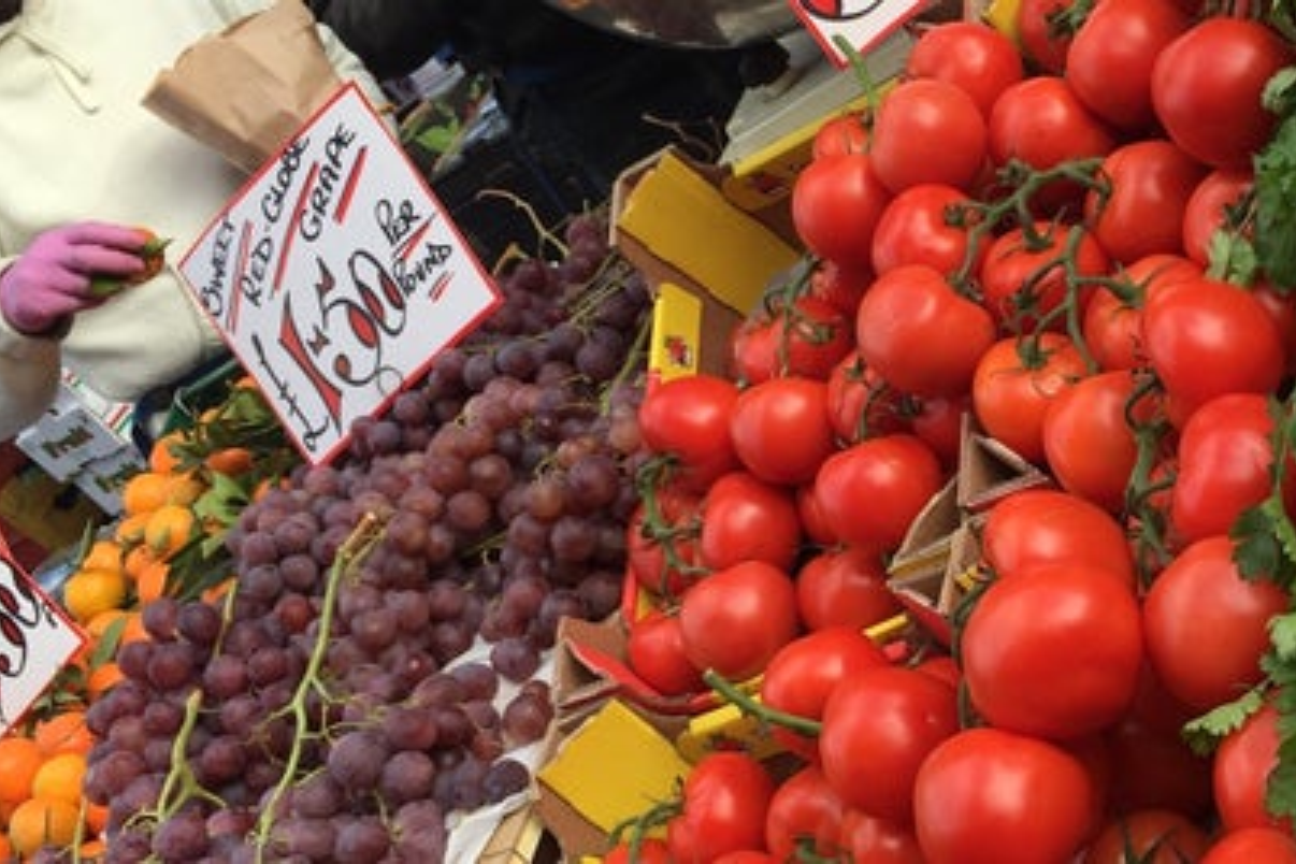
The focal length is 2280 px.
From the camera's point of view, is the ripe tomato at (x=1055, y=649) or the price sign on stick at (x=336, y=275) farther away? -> price sign on stick
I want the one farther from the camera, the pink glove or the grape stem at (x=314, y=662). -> pink glove
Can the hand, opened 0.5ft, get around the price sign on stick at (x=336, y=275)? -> No.
